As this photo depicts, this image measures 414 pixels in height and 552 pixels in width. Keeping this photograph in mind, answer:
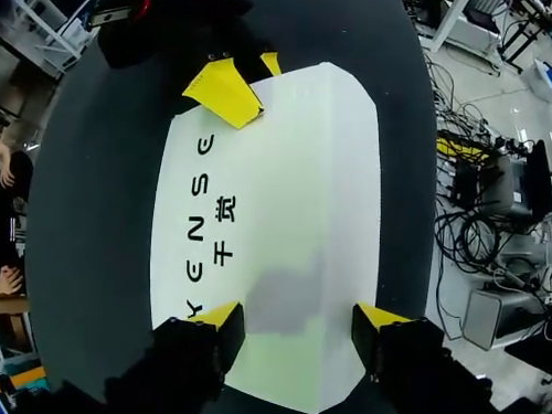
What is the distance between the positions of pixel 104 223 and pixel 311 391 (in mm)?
266

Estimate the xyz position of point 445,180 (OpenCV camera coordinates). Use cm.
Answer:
(69.8, -12.2, 78.0)

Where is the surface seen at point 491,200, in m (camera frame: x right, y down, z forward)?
(0.857, -0.044, 0.634)

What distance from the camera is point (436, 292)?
722 mm

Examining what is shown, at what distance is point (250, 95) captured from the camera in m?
0.108

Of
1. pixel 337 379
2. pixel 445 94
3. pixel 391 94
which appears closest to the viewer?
pixel 337 379

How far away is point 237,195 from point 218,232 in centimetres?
2.5

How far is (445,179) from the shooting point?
781mm

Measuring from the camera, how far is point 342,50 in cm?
20.8

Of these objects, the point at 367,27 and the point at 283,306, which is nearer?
the point at 283,306

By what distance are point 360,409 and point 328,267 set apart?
18.4 cm

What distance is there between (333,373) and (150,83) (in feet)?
1.140

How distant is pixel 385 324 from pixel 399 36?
0.312 meters

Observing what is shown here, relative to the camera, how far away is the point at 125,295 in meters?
0.203

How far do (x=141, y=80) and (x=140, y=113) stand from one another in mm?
64

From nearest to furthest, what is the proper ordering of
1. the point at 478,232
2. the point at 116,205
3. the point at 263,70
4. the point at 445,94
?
1. the point at 263,70
2. the point at 116,205
3. the point at 478,232
4. the point at 445,94

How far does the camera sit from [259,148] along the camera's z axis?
120 mm

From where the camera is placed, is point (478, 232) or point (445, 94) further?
point (445, 94)

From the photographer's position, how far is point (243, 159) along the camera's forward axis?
125mm

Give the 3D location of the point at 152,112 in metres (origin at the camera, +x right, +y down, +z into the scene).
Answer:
(-0.146, -0.112, 0.230)

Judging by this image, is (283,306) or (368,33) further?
(368,33)

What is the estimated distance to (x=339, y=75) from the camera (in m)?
0.112

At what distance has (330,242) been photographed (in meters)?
0.100
